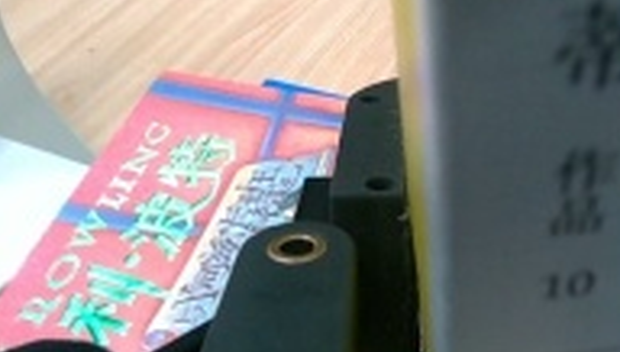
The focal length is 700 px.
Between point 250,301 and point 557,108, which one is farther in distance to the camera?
point 250,301

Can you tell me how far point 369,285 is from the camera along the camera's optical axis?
9.6cm

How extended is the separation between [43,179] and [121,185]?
11.7 cm

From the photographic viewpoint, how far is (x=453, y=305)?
0.06 m

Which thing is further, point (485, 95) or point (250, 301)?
point (250, 301)

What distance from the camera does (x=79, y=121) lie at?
392 millimetres

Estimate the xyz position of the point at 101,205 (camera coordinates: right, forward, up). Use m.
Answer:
(-0.070, 0.254, -0.010)

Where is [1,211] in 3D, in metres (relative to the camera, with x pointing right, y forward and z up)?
(-0.139, 0.347, -0.016)

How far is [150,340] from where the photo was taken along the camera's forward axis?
0.22 meters

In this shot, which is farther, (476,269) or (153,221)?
(153,221)

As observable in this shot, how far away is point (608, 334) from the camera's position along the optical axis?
0.06 m

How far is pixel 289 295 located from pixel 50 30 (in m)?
0.44

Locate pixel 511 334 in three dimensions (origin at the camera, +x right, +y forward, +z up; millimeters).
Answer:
(17, 59, -14)

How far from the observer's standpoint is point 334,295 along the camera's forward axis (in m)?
0.07

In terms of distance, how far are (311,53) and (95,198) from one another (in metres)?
0.18

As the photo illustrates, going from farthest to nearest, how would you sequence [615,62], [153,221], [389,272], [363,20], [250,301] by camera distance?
[363,20] > [153,221] > [389,272] > [250,301] > [615,62]

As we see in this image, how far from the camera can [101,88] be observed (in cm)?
41.0

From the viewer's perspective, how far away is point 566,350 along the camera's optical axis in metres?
0.06

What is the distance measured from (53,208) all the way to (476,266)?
0.32 m

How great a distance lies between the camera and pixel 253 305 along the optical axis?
71 mm

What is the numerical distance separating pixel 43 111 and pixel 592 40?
0.34 m

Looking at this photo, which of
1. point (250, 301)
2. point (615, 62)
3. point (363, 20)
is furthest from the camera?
point (363, 20)

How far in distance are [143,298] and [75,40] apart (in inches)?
10.69
